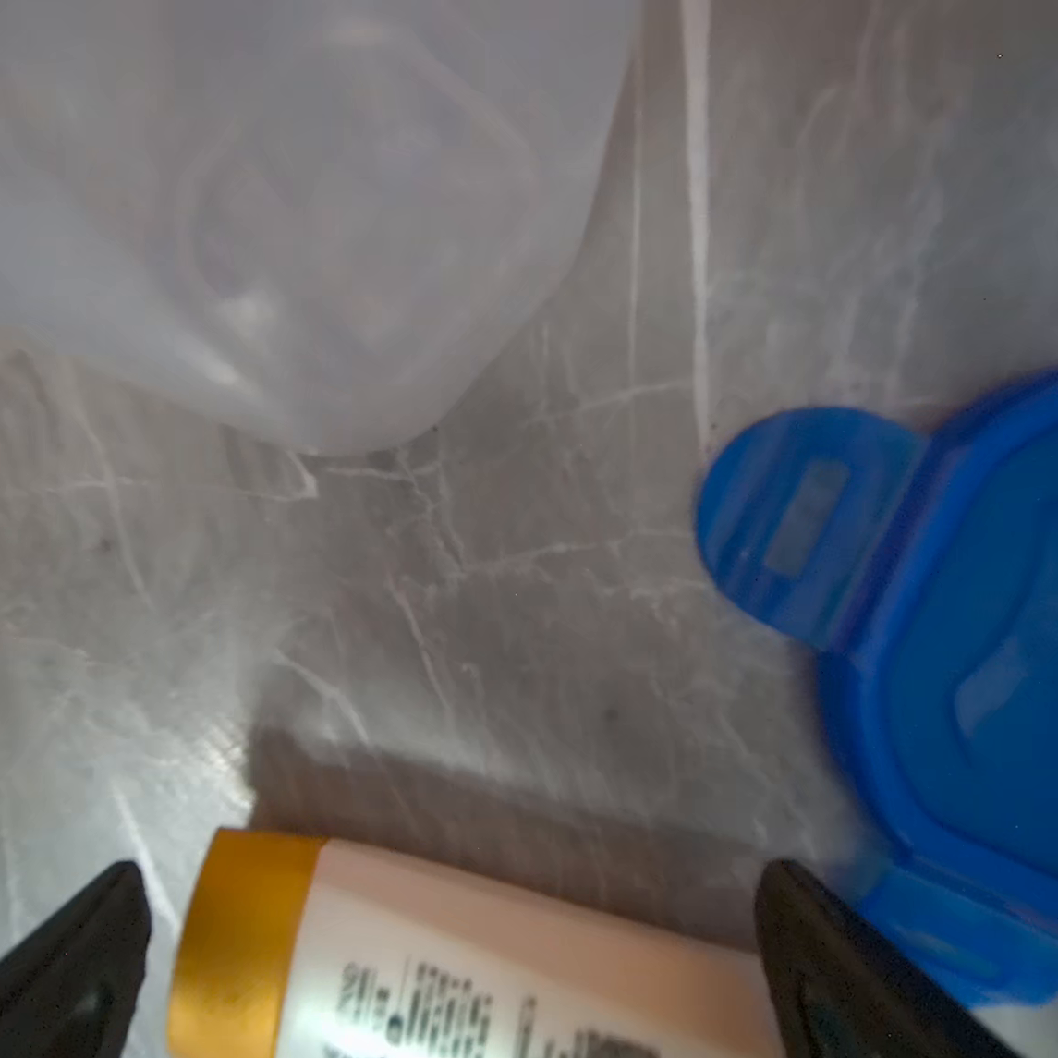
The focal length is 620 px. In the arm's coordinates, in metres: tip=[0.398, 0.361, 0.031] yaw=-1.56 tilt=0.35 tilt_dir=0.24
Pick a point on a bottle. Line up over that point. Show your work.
Bottle: pixel (381, 979)
Where the gripper would land: (455, 891)
Offset right in the picture ≈ -0.010 m
Offset up in the picture ≈ -0.012 m
Picture right, in the arm's axes = (cos(yaw), sin(yaw)) = (cos(-1.56), sin(-1.56)) = (0.011, -1.000)
Picture up, in the arm's axes = (-sin(yaw), cos(yaw)) = (1.000, 0.011)
Move = offset right · picture right + offset up · picture up = -0.010 · (0.011, -1.000) + (-0.012) · (1.000, 0.011) = (-0.012, 0.010) m
Target = tip + move = (0.398, 0.361) + (-0.012, 0.010) = (0.386, 0.371) m
Length of the move = √((-0.012)² + 0.010²) = 0.016 m
Lined up already (within 0.02 m)? 0.016 < 0.02, so yes
